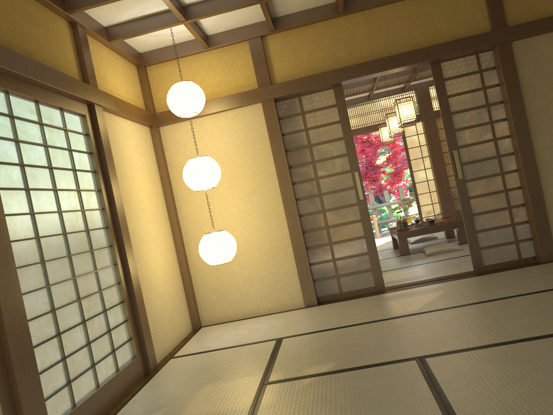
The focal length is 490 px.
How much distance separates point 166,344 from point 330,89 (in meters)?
3.07

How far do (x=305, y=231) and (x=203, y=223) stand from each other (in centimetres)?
111

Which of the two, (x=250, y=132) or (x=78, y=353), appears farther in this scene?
(x=250, y=132)

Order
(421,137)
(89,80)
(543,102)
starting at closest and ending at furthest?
(89,80) < (543,102) < (421,137)

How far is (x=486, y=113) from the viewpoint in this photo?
5.03 meters

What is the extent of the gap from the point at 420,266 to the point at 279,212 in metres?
2.06

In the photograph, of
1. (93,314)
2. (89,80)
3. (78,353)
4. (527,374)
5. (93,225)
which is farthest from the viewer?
(89,80)

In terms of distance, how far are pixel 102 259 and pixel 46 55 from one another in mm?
1515

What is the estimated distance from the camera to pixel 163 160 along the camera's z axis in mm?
5231

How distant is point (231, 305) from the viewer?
5.27 meters

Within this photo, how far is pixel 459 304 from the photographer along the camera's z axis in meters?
4.01

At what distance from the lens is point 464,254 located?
6242 mm

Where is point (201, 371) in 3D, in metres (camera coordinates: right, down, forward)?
(-0.57, 1.24, 3.68)

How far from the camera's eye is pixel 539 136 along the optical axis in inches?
191

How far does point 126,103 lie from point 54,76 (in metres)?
1.18

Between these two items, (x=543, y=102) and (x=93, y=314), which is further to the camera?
(x=543, y=102)

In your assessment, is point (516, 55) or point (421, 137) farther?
point (421, 137)

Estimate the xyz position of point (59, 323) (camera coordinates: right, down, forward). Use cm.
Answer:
(-133, 71, 297)

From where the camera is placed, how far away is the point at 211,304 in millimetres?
5294

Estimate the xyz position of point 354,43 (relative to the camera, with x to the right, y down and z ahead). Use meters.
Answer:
(0.81, -1.70, 5.04)

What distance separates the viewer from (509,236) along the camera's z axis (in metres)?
5.04

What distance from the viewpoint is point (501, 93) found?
5.01m

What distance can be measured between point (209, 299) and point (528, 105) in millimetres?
3857
